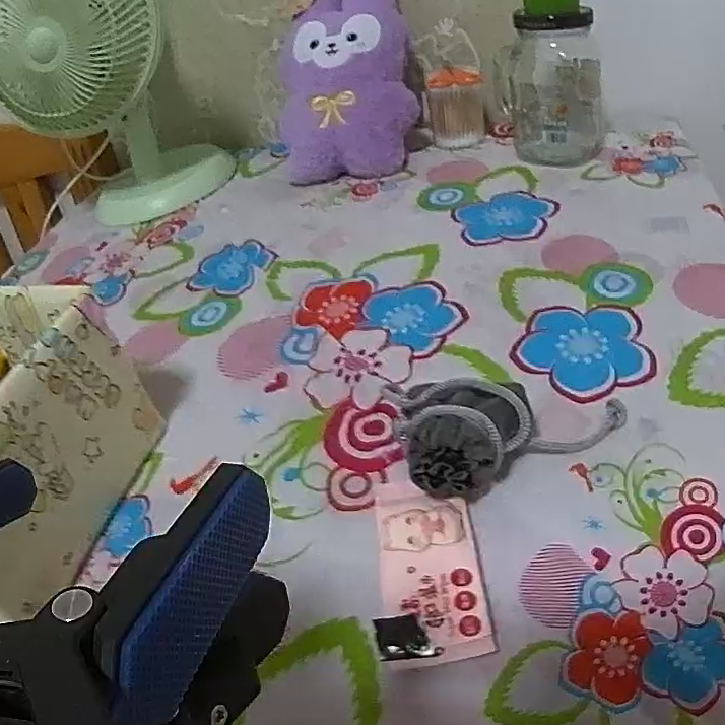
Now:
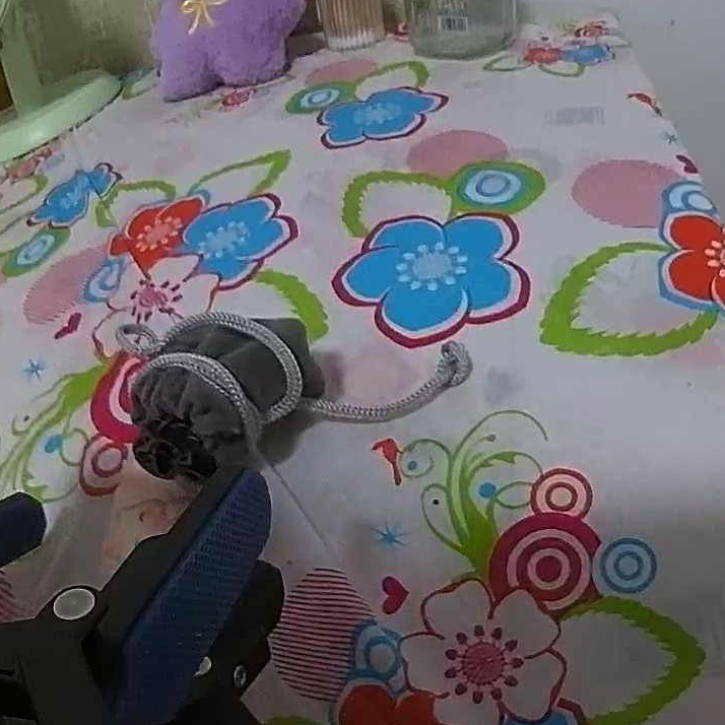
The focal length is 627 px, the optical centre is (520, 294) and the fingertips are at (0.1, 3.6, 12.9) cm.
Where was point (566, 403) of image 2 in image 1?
[692, 438]
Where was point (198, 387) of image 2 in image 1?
[471, 428]
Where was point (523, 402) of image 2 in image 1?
[665, 438]
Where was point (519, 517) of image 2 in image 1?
[674, 508]
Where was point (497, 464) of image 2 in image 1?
[654, 477]
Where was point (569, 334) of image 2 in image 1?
[688, 394]
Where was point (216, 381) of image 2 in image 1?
[480, 424]
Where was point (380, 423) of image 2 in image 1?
[571, 453]
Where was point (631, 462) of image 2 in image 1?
out of view
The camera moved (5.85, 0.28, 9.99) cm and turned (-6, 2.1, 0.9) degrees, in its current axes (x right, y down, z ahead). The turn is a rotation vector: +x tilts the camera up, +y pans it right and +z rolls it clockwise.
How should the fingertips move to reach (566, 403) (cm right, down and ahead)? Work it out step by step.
Same point in image 1: (692, 438)
Lens distortion: too large to triangulate
Estimated depth ≈ 19.5 cm
Right of the camera = (x − centre x) × depth / focal length = (566 − 520) × 19.5 / 627 = 1.4 cm
Down from the camera = (y − centre y) × depth / focal length = (403 − 294) × 19.5 / 627 = 3.4 cm
Offset = (right, down, depth) − fingertips = (1.4, 3.4, 19.5) − (0.1, 3.6, 12.9) = (1.3, -0.2, 6.6) cm
Between the fingers? no
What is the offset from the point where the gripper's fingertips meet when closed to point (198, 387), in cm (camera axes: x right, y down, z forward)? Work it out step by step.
Same point in image 1: (471, 428)
Lens distortion: too large to triangulate
Estimated depth ≈ 15.2 cm
Right of the camera ≈ -8.7 cm
Down from the camera ≈ 2.5 cm
Offset = (right, down, depth) − fingertips = (-8.7, 2.5, 15.2) − (0.1, 3.6, 12.9) = (-8.8, -1.1, 2.3) cm
Between the fingers? no
